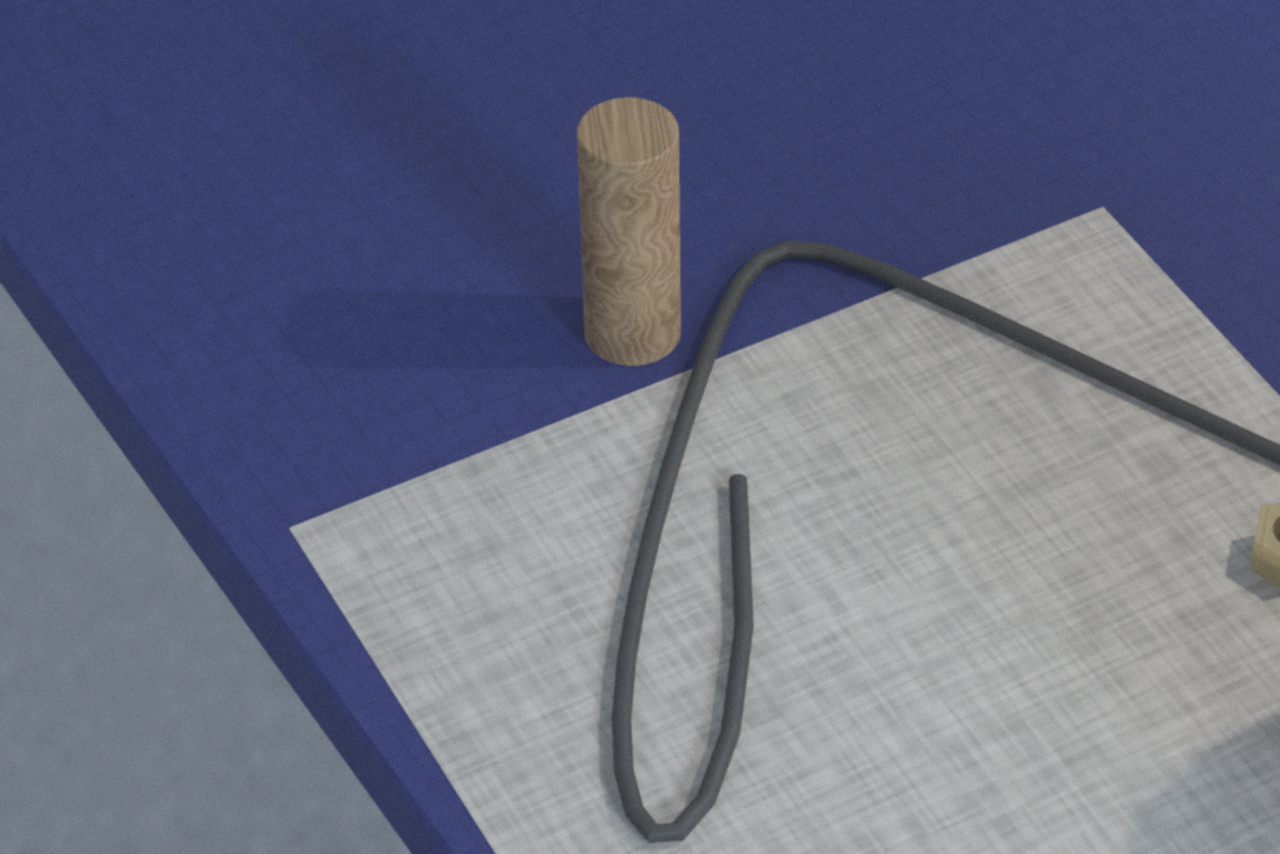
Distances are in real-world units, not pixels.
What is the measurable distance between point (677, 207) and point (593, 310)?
0.05 metres

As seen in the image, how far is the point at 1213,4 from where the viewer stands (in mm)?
1292

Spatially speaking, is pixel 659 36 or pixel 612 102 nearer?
pixel 612 102

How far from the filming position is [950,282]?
1.19 meters

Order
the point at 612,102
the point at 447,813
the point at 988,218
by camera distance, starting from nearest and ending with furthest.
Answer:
the point at 447,813, the point at 612,102, the point at 988,218

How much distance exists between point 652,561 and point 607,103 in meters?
0.15

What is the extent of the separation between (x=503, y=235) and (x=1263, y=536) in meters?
0.29

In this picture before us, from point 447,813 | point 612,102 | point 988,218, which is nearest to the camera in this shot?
point 447,813

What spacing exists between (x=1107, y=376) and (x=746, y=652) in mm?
167

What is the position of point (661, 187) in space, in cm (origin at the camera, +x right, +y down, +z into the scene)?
(0.7, -7.6, 111.6)

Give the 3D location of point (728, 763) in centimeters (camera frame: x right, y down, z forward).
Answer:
(2.6, 10.0, 104.7)

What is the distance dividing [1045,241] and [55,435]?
1.21m

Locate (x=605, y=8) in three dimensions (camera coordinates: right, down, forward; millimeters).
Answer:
(-13, -153, 1296)

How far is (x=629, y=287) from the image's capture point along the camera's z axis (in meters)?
1.14

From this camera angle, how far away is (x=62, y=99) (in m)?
1.27

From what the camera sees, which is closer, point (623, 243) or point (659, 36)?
point (623, 243)

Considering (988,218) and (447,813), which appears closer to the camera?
(447,813)

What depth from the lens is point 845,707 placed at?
1.07 m

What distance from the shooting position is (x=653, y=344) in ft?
3.81

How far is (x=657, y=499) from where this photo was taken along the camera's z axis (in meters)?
1.12

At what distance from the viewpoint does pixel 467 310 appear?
1188 millimetres

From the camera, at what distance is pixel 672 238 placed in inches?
44.75

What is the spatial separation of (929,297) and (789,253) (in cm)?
5.1
